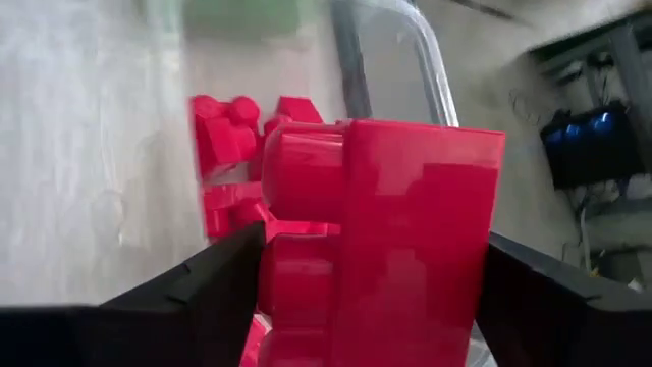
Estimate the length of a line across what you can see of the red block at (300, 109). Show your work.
Physical size ≈ 3.6 cm
Edges: (277, 107), (317, 111)
Apparent size = √((317 - 277)² + (111 - 107)²) = 40 px
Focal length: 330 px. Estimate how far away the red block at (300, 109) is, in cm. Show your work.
Depth = focal length · physical size / apparent size = 330 · 3.6 / 40 = 29.7 cm
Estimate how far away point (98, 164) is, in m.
0.246
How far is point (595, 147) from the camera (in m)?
2.087
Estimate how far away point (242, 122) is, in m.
0.273
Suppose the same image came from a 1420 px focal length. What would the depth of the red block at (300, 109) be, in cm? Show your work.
Depth = focal length · physical size / apparent size = 1420 · 3.6 / 40 = 127.8 cm
